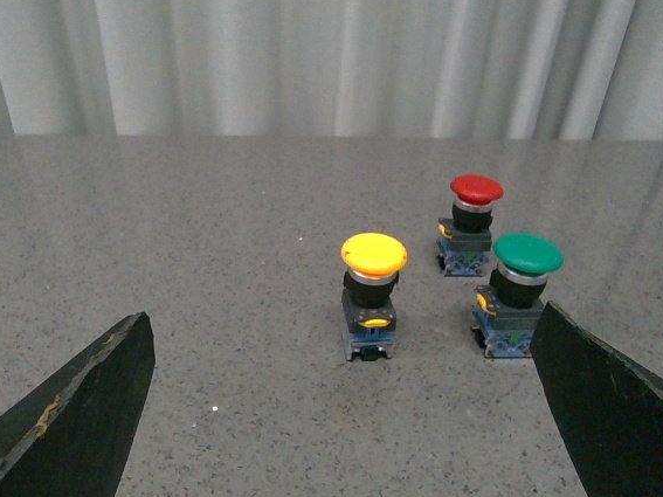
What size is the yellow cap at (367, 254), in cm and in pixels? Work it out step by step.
Actual size ≈ 3.8 cm
Edges: (342, 254), (407, 254)
Size in pixels = 407 - 342 = 65 px
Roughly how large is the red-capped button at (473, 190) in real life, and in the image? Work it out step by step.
Actual size ≈ 3.6 cm
Edges: (453, 190), (502, 190)
Size in pixels = 502 - 453 = 49 px
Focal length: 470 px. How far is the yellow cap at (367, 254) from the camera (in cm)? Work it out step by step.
Distance = focal length * actual size / size in pixels = 470 * 3.8 / 65 = 27.5 cm
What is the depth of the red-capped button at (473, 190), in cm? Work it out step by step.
Distance = focal length * actual size / size in pixels = 470 * 3.6 / 49 = 34.5 cm
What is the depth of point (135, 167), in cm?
57.7
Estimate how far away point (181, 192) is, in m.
0.515
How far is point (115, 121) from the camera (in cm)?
67.7
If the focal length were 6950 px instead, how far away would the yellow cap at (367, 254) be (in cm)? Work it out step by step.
Distance = focal length * actual size / size in pixels = 6950 * 3.8 / 65 = 406.3 cm
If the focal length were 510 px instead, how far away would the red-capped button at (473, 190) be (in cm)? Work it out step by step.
Distance = focal length * actual size / size in pixels = 510 * 3.6 / 49 = 37.5 cm
